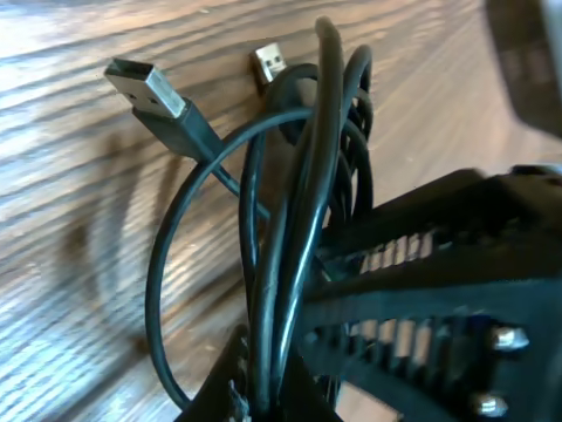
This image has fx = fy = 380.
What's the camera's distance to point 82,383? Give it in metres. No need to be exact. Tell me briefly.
0.11m or so.

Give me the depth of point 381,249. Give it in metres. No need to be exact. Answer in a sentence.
The camera is 0.15m from point 381,249.

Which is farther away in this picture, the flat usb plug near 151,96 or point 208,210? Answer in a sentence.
It's point 208,210.

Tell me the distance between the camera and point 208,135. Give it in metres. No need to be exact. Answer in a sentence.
It's roughly 0.10m from the lens.

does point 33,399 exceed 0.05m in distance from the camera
yes

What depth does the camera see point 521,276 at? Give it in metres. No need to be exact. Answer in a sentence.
It's about 0.08m away.

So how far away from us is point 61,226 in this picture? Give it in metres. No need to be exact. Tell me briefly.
0.10m, roughly.

